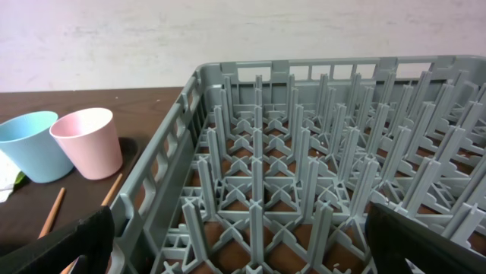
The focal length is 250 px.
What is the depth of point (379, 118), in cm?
31.3
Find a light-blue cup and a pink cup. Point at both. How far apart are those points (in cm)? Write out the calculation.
Light-blue cup: at (29, 144), depth: about 30.6 cm
Pink cup: at (85, 122), depth: about 35.2 cm
Difference in the image plane: about 5.2 cm
Depth difference = 35.2 - 30.6 = 4.6 cm
Distance = sqrt(difference in the image plane^2 + depth difference^2) = sqrt(5.2^2 + 4.6^2) = 6.9 cm
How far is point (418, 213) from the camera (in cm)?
26.3
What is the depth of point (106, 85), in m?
0.635
